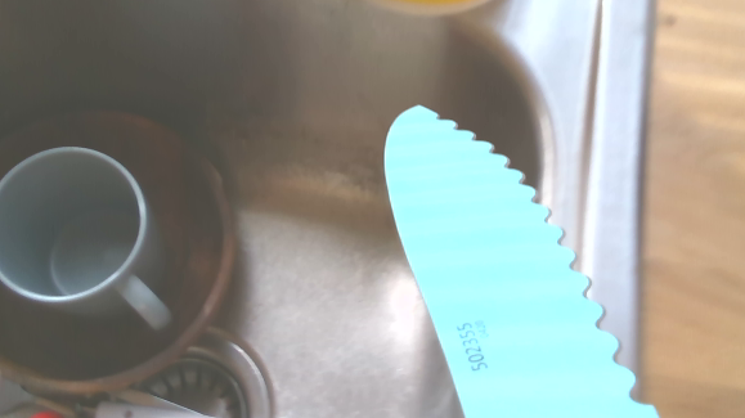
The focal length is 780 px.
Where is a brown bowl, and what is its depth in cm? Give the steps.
Location: (52, 350)
Edge pixels: (93, 113), (93, 392)
Span in pixels = 392 − 113 = 279 px
Physical span ≈ 17.2 cm
Distance = focal length × physical span / span in pixels = 780 × 17.2 / 279 = 48.1 cm
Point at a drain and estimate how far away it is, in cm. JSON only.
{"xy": [198, 385], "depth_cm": 50.5}
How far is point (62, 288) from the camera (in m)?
0.494
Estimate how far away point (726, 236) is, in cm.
32.6
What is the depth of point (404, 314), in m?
0.516
